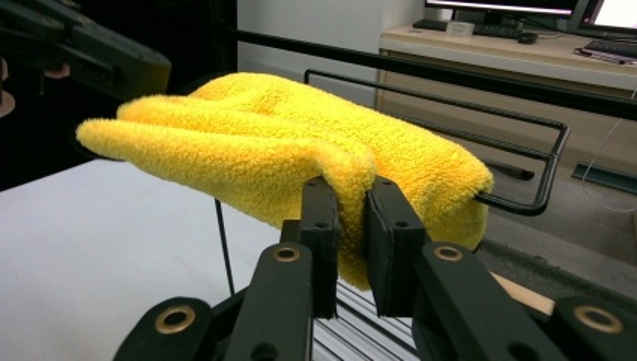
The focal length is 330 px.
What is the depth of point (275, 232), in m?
0.49
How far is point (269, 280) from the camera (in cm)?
5.9
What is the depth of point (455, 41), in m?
1.21
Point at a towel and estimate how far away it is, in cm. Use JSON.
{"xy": [301, 158], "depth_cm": 10.4}
